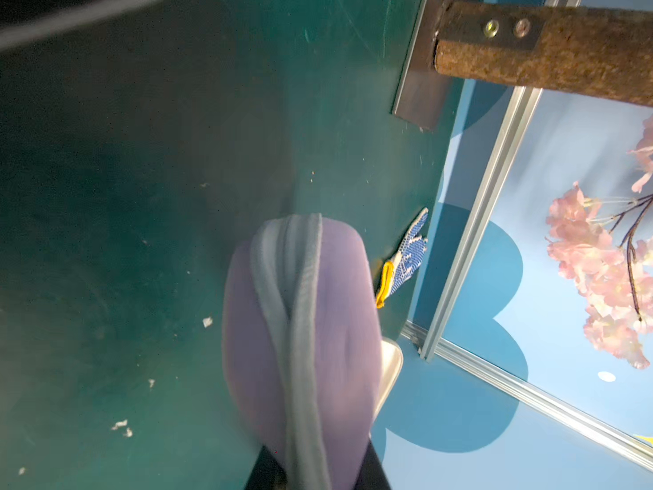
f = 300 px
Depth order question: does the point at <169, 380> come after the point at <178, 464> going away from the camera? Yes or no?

no

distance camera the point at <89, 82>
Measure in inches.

It's roughly 3.4 inches from the lens.

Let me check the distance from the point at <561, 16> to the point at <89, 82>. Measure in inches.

Somewhere around 11.5 inches.

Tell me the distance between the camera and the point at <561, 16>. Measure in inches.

The depth is 8.8 inches.

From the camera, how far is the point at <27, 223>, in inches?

Close to 3.3 inches.

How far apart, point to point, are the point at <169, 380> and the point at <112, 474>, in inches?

About 1.9 inches apart.

